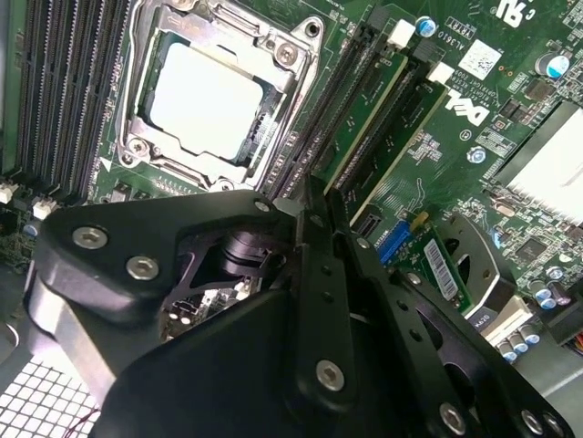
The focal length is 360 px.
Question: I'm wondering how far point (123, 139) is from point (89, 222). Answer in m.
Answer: Around 0.114 meters.

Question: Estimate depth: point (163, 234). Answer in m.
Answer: Around 0.081 meters.

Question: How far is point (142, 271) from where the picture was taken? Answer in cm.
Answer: Around 7.0 centimeters.

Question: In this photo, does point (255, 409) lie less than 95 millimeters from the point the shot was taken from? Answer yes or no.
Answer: Yes.

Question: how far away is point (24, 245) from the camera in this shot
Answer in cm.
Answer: Around 22.1 centimeters.

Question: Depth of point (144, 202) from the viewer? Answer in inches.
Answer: Around 3.5 inches.

